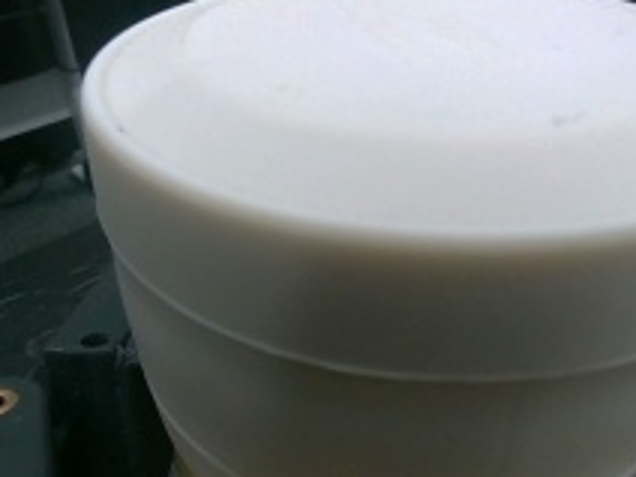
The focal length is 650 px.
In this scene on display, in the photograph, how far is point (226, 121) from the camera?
58 millimetres

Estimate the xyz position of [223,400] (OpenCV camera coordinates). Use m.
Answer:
(-0.009, 0.015, 0.059)

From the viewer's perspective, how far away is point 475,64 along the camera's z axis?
6.7 cm

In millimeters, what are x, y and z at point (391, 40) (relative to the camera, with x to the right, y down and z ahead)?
(8, -21, 71)

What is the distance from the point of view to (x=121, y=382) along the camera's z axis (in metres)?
0.076

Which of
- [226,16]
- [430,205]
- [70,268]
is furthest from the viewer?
[70,268]

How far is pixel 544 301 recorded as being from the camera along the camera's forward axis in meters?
0.048

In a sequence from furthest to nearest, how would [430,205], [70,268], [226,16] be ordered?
[70,268]
[226,16]
[430,205]

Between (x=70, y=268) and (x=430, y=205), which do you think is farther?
(x=70, y=268)

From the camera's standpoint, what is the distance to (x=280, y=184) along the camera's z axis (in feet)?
0.167

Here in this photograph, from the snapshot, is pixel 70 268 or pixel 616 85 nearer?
pixel 616 85

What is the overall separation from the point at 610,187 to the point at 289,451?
0.118ft

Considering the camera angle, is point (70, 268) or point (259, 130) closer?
point (259, 130)

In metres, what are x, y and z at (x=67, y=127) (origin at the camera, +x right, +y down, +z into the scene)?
(-0.783, -0.345, 2.049)

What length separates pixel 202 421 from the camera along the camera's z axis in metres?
0.063

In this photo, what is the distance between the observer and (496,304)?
4.7 centimetres

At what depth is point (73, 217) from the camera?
189.5 centimetres

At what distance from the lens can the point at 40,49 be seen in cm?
206.2

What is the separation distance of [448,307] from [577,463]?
0.024 metres

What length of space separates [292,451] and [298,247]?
0.87 inches

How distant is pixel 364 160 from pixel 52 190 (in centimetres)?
214.7

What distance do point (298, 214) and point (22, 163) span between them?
2.234 m
